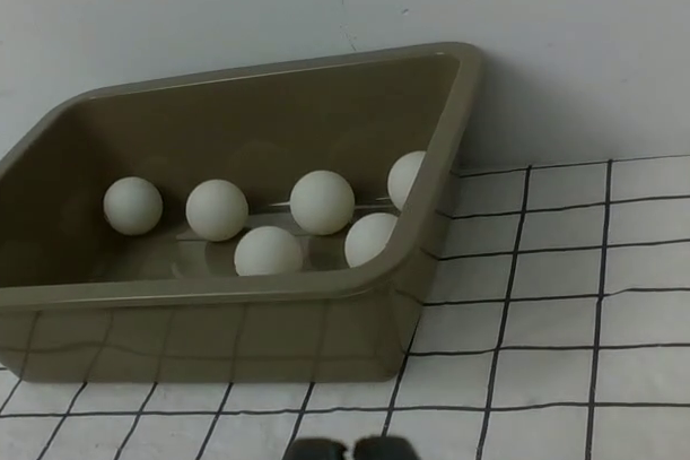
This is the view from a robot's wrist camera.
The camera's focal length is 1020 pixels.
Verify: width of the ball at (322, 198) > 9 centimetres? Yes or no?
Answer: No
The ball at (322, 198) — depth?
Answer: 61.3 centimetres, roughly.
